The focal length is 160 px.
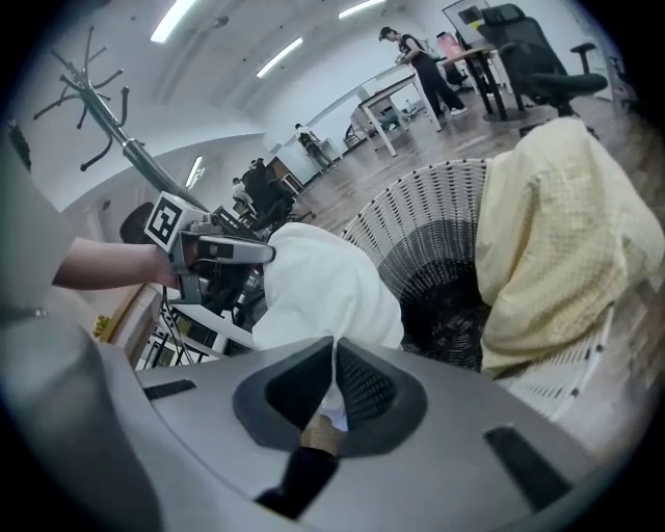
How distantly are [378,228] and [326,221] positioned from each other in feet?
4.31

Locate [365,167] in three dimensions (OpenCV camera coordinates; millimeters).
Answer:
(426, -1383, 2058)

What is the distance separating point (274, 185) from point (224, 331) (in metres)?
1.60

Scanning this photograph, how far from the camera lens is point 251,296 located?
1294 millimetres

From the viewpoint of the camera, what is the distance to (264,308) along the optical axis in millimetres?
1268

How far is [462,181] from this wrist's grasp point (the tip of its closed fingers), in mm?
372

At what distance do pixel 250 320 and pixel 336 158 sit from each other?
4885 mm

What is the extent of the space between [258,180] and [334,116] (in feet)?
11.67

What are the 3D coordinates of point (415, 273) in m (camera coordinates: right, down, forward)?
(0.249, 0.034, 0.463)

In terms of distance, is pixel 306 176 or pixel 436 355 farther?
pixel 306 176

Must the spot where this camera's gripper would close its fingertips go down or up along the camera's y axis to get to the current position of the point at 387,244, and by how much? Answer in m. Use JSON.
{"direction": "up", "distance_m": 0.099}

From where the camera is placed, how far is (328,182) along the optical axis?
294.9 cm

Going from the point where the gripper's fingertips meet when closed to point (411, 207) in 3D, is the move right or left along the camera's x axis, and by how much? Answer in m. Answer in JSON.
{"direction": "right", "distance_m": 0.195}

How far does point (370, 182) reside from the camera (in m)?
1.57

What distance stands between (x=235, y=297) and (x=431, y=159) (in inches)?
74.63

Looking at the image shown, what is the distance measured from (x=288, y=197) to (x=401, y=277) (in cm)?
171.5

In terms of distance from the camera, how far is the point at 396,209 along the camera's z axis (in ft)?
1.14

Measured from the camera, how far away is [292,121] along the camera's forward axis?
349.8cm

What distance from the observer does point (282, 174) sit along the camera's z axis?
182.67 inches

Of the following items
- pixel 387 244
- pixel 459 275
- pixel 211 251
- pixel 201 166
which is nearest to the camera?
pixel 211 251

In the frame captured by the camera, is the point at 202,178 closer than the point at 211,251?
No

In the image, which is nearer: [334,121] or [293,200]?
[293,200]

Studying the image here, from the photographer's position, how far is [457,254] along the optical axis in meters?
0.38

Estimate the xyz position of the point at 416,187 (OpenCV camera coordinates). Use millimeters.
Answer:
(188, -177, 325)

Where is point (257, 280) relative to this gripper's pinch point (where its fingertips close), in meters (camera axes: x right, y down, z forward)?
(-0.836, 0.129, 1.470)

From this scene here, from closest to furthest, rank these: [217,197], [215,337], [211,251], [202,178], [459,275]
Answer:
[211,251]
[459,275]
[215,337]
[202,178]
[217,197]

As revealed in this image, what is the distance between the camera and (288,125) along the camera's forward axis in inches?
140.46
